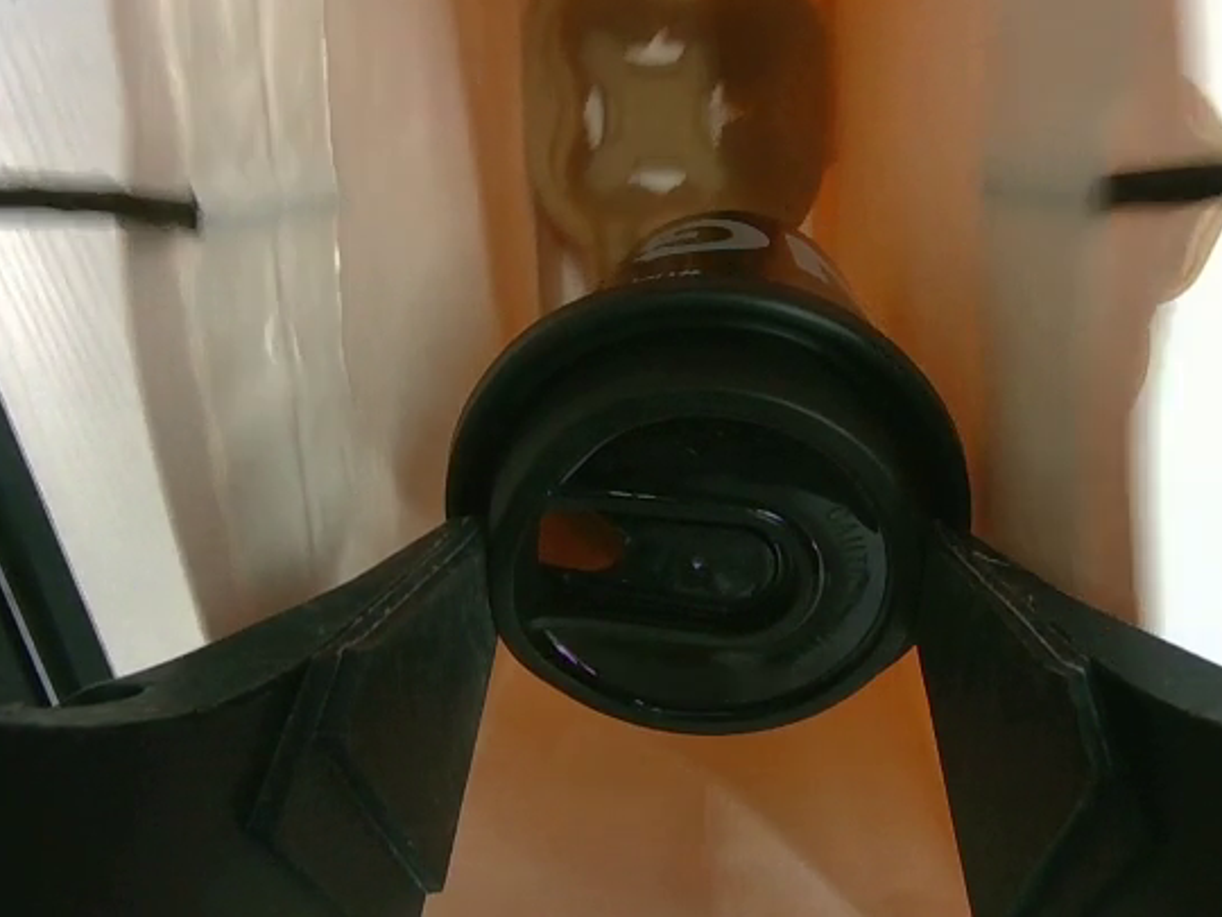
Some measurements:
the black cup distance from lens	13.4cm
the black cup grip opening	7.7cm
